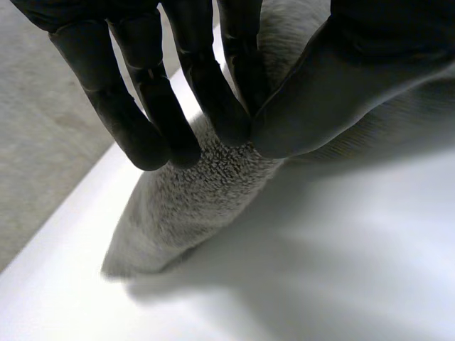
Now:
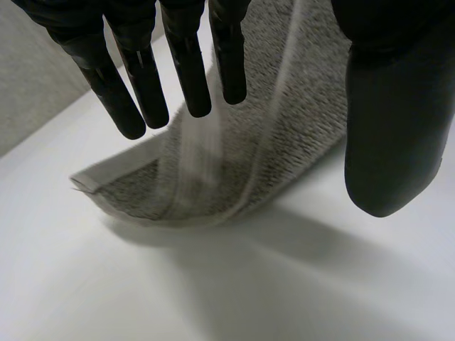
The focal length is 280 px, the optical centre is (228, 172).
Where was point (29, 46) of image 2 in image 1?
[38, 130]
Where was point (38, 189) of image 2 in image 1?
[70, 280]
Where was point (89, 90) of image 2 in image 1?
[101, 158]
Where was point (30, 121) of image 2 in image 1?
[49, 202]
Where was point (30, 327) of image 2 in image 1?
out of view
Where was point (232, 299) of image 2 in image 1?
out of view
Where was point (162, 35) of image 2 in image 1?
hidden
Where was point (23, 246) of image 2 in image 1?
out of view
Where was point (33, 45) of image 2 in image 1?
[41, 128]
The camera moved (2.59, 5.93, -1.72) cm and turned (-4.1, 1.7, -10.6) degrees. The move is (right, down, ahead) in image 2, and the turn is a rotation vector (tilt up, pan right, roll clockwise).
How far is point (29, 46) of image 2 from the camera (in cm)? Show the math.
Same point in image 1: (38, 130)
Lens distortion: small
With the camera's turn undone = (38, 130) rotated by (4.1, -1.7, 10.6) degrees = (35, 72)
Parallax in y = 72 − 46 = 26 px
Pixels from centre = 72 − 172 = -100 px
Depth = (focal length × move down − pixels from centre × move ahead) ÷ parallax = (280 × 5.93 − (-100) × (-1.72)) ÷ 26 = (1660.4 − 172) ÷ 26 = 1488.4 ÷ 26 = 57.2 cm
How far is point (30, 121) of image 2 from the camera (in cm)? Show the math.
Same point in image 1: (49, 202)
Lens distortion: small
With the camera's turn undone = (49, 202) rotated by (4.1, -1.7, 10.6) degrees = (37, 148)
Parallax in y = 148 − 121 = 27 px
Pixels from centre = 148 − 172 = -24 px
Depth = (focal length × move down − pixels from centre × move ahead) ÷ parallax = (280 × 5.93 − (-24) × (-1.72)) ÷ 27 = (1660.4 − 41.28) ÷ 27 = 1619.12 ÷ 27 = 60.0 cm
